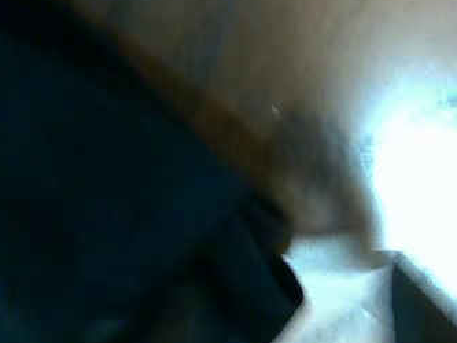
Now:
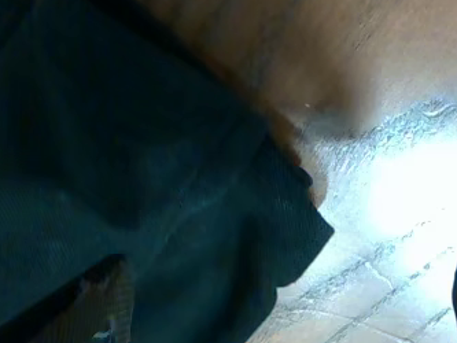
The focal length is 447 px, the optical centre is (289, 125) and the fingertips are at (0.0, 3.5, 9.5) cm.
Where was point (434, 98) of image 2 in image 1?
[452, 92]
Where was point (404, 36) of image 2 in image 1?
[409, 5]
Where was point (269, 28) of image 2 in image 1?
[213, 0]
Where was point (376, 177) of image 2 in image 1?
[378, 201]
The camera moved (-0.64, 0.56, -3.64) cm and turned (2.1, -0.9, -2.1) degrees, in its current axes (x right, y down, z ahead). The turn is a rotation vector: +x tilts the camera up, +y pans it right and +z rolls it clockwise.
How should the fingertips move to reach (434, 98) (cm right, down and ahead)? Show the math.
Match in image 1: (452, 92)
Lens distortion: small
With the camera's turn undone = (452, 92) rotated by (-2.1, 0.9, 2.1) degrees = (461, 114)
Shift in x = 461 - 434 = 27 px
Pixels from centre = 461 - 289 = 172 px
Depth = (focal length * move right - pixels from centre * move ahead) / shift = (447 * (-0.64) - 172 * (-3.64)) / 27 = (-286.08 - (-626.08)) / 27 = 340 / 27 = 12.6 cm
Right of the camera = (x - centre x) * depth / focal length = (434 - 289) * 12.6 / 447 = 4.1 cm
Down from the camera = (y - centre y) * depth / focal length = (98 - 125) * 12.6 / 447 = -0.8 cm
Offset = (right, down, depth) - fingertips = (4.1, -0.8, 12.6) - (0.0, 3.5, 9.5) = (4.1, -4.3, 3.1) cm
Is that point where the fingertips would close? no
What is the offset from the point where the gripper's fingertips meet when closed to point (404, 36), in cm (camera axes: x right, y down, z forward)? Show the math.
Match in image 1: (409, 5)
Lens distortion: small
With the camera's turn undone = (409, 5) rotated by (-2.1, 0.9, 2.1) degrees = (419, 26)
Shift in x = 419 - 404 = 15 px
Pixels from centre = 419 - 289 = 130 px
Depth = (focal length * move right - pixels from centre * move ahead) / shift = (447 * (-0.64) - 130 * (-3.64)) / 15 = (-286.08 - (-473.2)) / 15 = 187.12 / 15 = 12.5 cm
Right of the camera = (x - centre x) * depth / focal length = (404 - 289) * 12.5 / 447 = 3.2 cm
Down from the camera = (y - centre y) * depth / focal length = (36 - 125) * 12.5 / 447 = -2.5 cm
Offset = (right, down, depth) - fingertips = (3.2, -2.5, 12.5) - (0.0, 3.5, 9.5) = (3.2, -6.0, 3.0) cm
Is that point where the fingertips would close? no
